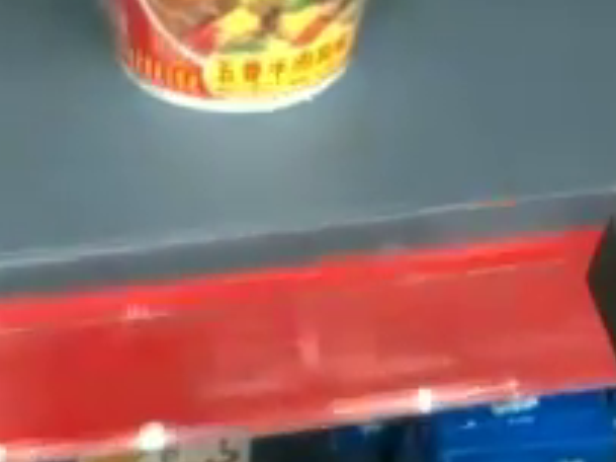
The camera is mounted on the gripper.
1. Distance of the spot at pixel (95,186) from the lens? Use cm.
~23.1 cm
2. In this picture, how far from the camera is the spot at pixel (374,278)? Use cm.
~21.7 cm
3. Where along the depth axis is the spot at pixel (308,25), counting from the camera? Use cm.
~24.2 cm
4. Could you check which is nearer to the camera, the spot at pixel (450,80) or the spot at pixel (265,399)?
The spot at pixel (265,399)
